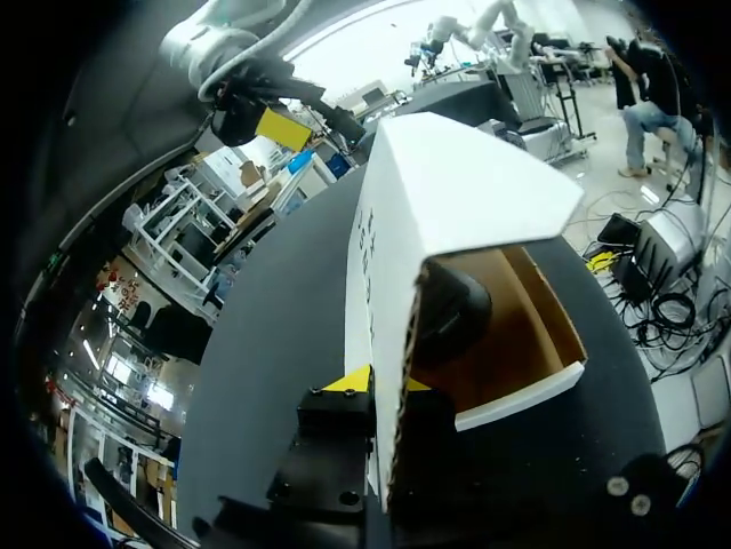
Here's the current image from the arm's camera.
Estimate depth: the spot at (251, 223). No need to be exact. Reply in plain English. In this image, the depth of the spot at (251, 223) is roughly 1.30 m.
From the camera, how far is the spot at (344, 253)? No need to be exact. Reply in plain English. The estimated depth of the spot at (344, 253) from the camera is 0.36 m.
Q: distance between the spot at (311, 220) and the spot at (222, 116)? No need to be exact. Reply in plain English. The actual distance between the spot at (311, 220) and the spot at (222, 116) is close to 0.40 m.
